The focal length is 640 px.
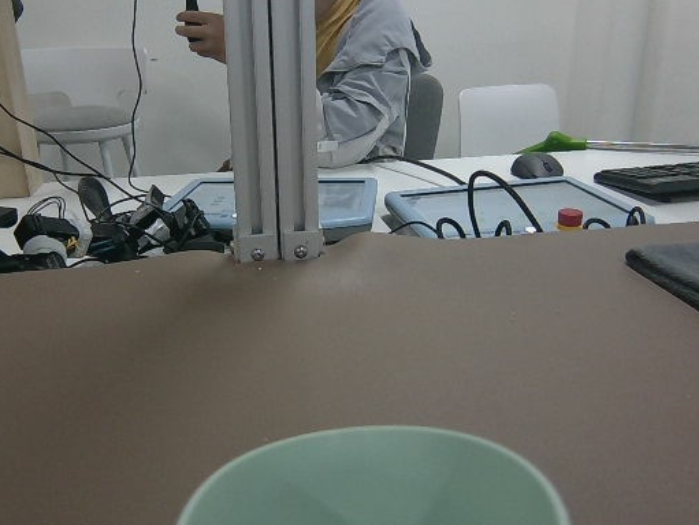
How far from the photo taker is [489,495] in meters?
0.192

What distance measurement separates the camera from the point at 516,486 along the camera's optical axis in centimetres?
18.9

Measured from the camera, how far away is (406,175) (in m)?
1.118

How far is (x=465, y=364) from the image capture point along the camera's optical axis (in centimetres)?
35.7

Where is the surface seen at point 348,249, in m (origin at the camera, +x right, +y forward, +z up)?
(-0.001, 0.510, 0.011)

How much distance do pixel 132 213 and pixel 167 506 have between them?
573 millimetres

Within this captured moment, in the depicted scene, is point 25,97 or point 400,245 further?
point 25,97

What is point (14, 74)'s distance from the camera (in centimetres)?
99.8

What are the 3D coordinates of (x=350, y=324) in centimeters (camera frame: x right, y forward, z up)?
(0.1, 39.8, -3.9)

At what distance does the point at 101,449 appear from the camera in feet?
0.945

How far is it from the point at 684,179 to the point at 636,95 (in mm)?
1438

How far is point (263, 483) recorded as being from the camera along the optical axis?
0.614 feet

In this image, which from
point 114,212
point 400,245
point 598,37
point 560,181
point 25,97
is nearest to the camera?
point 400,245

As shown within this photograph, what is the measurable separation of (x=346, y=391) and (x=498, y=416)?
0.250ft

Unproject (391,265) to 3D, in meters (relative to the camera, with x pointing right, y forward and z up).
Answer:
(0.032, 0.485, -0.002)

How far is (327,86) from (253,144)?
0.798m

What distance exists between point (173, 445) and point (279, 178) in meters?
0.229

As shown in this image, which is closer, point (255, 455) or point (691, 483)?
point (255, 455)

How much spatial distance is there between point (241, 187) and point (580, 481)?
29.9 centimetres

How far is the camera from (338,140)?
1.158 meters

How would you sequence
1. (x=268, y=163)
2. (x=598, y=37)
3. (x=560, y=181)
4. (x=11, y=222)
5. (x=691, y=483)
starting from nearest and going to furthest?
(x=691, y=483)
(x=268, y=163)
(x=11, y=222)
(x=560, y=181)
(x=598, y=37)

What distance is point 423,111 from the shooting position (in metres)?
1.467
